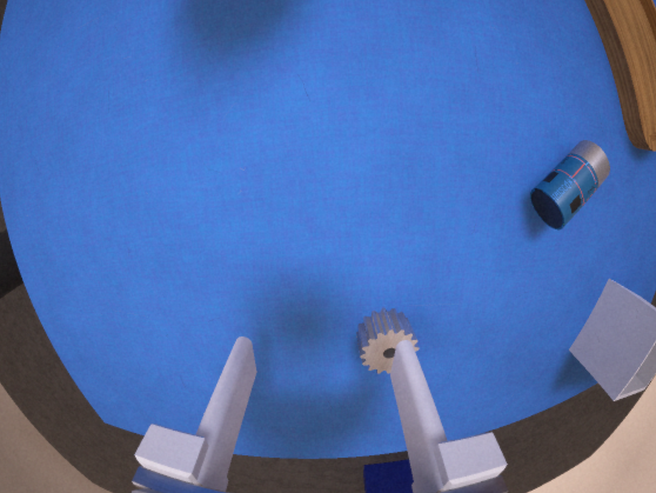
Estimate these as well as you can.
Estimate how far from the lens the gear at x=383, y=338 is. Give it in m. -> about 0.126 m
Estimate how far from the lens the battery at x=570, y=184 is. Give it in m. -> about 0.097 m
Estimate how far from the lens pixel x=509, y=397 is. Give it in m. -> about 0.181 m
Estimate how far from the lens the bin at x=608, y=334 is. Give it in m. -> about 0.130 m
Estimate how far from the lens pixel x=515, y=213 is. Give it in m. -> about 0.125 m
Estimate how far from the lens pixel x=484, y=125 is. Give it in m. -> about 0.110 m
